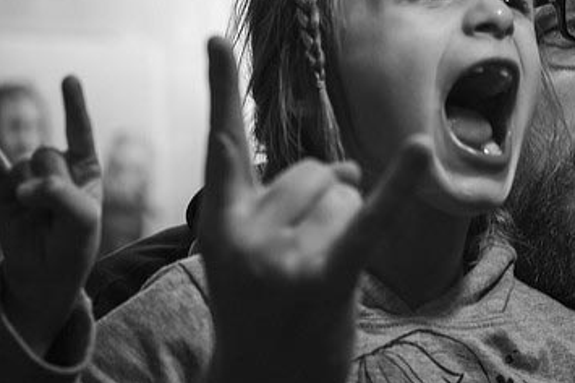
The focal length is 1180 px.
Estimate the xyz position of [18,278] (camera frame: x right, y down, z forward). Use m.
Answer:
(-0.12, 0.04, 0.55)

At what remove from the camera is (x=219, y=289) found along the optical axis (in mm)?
468

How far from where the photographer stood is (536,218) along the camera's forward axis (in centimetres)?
92

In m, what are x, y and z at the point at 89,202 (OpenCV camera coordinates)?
(-0.09, 0.00, 0.53)

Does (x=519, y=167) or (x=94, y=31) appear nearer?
(x=519, y=167)

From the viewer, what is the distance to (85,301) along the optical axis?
0.57 m

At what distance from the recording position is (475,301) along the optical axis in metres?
0.73

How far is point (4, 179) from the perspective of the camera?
1.79 ft

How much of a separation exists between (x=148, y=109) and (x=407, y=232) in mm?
1090

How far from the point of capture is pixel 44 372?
21.6 inches

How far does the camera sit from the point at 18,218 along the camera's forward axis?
0.54 metres

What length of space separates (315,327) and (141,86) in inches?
52.1

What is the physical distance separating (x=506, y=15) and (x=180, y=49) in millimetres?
1139

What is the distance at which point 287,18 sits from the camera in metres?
0.73

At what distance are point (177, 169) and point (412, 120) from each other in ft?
3.71

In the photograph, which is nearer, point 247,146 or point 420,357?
point 247,146

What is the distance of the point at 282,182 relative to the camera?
1.53 ft

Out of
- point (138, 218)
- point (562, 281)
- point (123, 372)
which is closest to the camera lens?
point (123, 372)

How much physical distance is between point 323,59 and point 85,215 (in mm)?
219

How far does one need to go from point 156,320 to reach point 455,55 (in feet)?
0.72

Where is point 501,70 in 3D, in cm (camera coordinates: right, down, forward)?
(12, -7, 64)

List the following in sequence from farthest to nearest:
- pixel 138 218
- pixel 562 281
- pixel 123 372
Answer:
pixel 138 218 > pixel 562 281 > pixel 123 372

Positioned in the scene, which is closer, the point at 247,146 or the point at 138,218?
the point at 247,146
